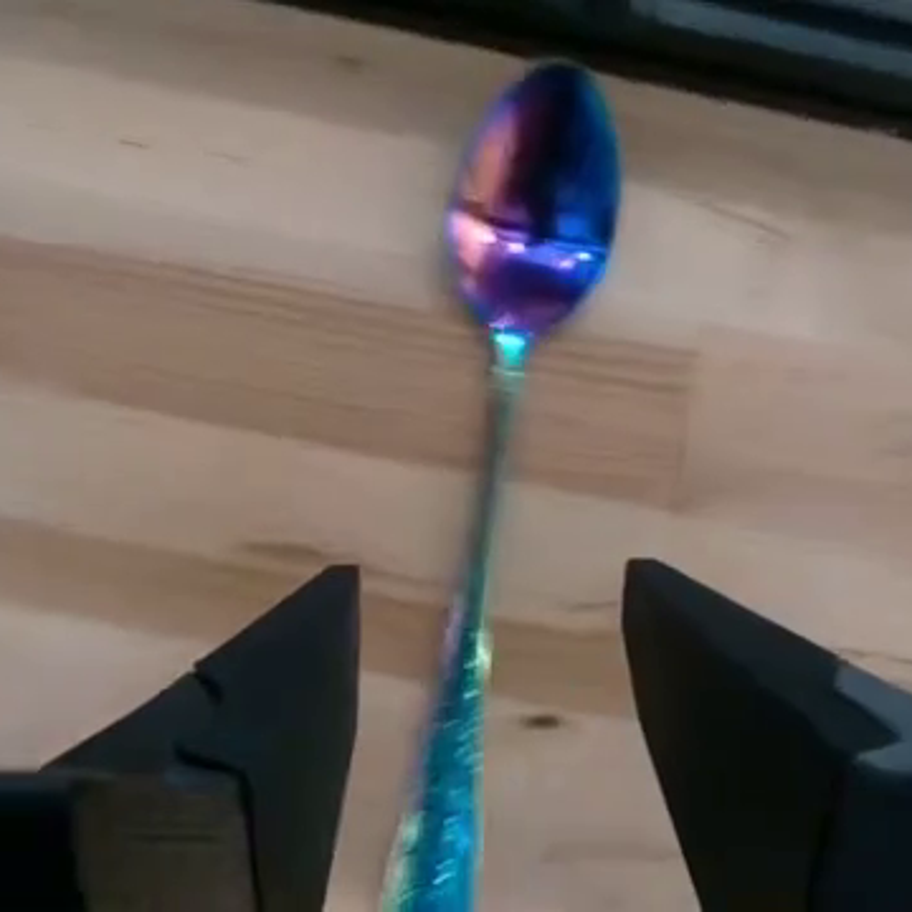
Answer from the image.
- the iridescent spoon in-plane end effector correction: 0.015 m to the right, 0.050 m up.
- fingertip offset to the slim spoon handle: 0.007 m to the left, 0.083 m down, 0.033 m forward.
